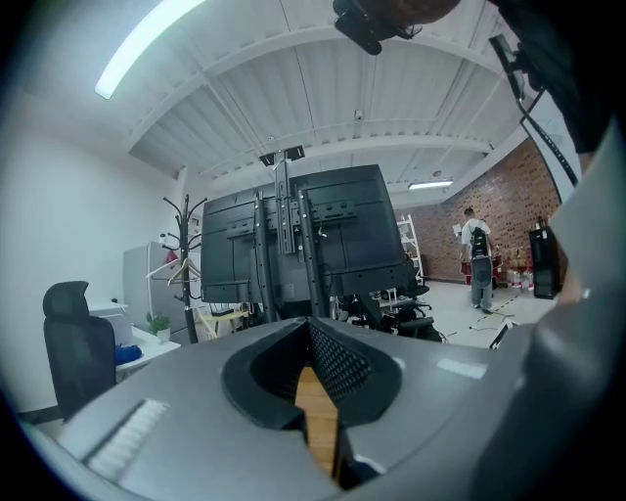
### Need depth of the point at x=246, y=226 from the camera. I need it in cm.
about 67.7 centimetres

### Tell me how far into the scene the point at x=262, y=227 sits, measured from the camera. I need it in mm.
about 620 millimetres

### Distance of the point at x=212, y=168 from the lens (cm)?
about 197.0 centimetres

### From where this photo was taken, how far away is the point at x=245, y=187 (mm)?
about 2462 millimetres

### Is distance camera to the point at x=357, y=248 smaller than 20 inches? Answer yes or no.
no

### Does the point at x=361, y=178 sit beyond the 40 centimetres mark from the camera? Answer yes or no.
yes

